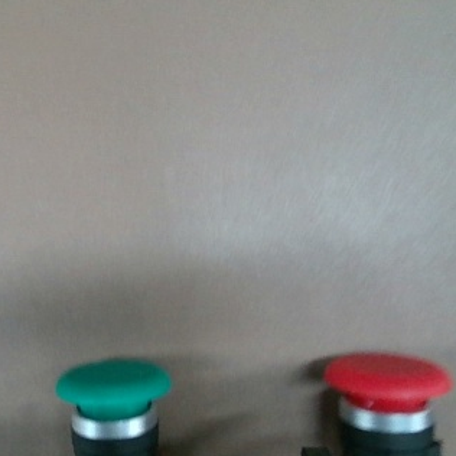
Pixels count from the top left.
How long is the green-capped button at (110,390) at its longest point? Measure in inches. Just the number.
1.5
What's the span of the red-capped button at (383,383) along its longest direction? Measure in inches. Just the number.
1.5
